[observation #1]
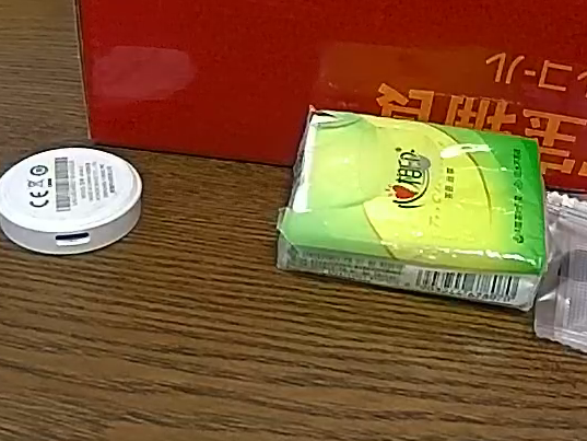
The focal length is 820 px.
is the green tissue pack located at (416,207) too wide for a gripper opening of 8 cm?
Nope
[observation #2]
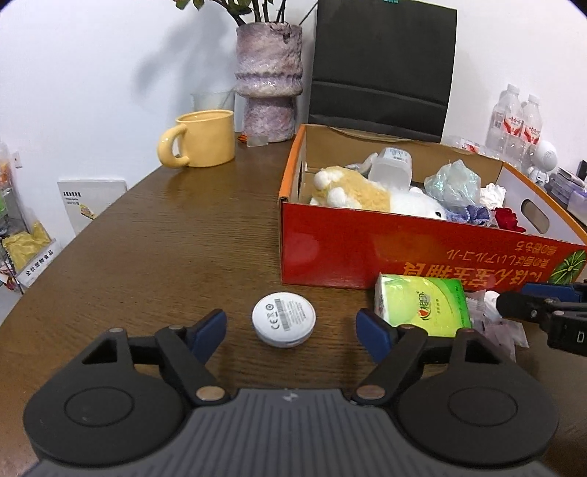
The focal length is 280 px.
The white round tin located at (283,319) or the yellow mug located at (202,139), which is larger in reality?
The yellow mug
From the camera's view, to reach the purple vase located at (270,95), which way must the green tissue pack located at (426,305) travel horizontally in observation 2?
Left
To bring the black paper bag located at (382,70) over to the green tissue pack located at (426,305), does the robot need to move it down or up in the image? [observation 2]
Down
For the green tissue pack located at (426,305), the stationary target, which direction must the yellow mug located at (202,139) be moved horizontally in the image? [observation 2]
Right
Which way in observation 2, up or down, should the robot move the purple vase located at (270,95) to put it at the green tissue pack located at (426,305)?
Down
